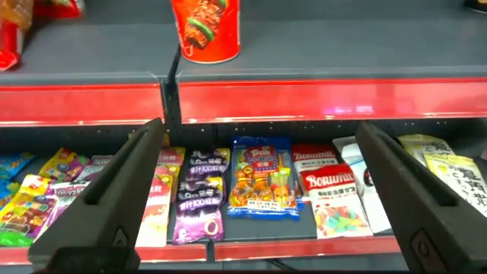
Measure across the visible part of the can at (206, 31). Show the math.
Real size: about 6.2 cm
Edge pixels: (177, 32), (239, 31)
Size in pixels = sqrt((239 - 177)^2 + (32 - 31)^2) = 62 px
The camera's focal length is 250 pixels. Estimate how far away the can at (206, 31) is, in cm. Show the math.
Depth = focal length * real size / size in pixels = 250 * 6.2 / 62 = 25.0 cm
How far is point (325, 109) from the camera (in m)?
0.250
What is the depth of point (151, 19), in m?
0.341
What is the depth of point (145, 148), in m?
0.107
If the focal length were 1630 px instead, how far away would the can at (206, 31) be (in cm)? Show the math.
Depth = focal length * real size / size in pixels = 1630 * 6.2 / 62 = 163.0 cm
